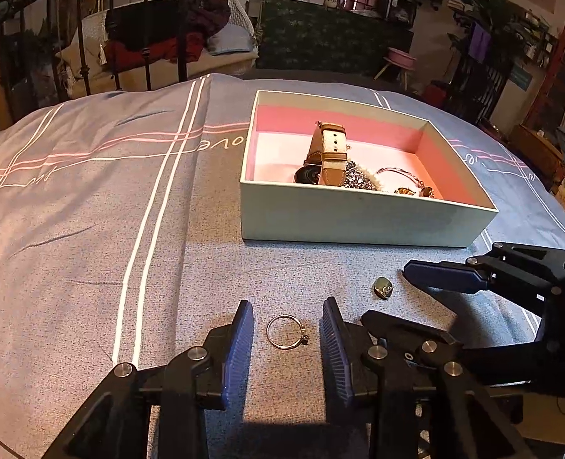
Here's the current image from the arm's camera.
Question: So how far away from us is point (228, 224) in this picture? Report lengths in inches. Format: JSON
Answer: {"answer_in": 7.1}

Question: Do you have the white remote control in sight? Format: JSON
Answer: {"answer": false}

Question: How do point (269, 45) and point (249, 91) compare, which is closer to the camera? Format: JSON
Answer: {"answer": "point (249, 91)"}

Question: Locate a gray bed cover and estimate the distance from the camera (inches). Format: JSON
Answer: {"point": [81, 209], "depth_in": 7.0}

